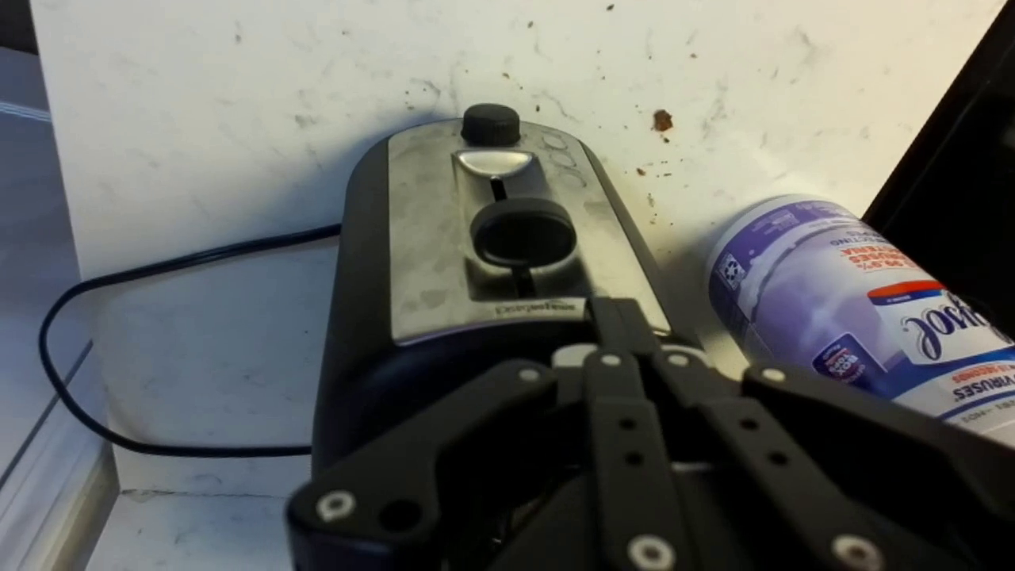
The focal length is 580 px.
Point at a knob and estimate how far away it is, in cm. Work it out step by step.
Pixel: (491, 125)
Opposite edges: (462, 125), (519, 125)
Size in the image = 519 - 462 = 57 px
Actual size ≈ 2.8 cm
Depth = focal length * actual size / size in the image = 580 * 2.8 / 57 = 28.5 cm
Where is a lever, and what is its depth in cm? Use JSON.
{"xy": [523, 235], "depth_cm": 20.6}
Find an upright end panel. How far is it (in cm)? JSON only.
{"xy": [427, 238], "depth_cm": 22.6}
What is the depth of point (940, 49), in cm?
33.7
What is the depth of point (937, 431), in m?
0.103
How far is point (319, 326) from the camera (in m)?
0.388
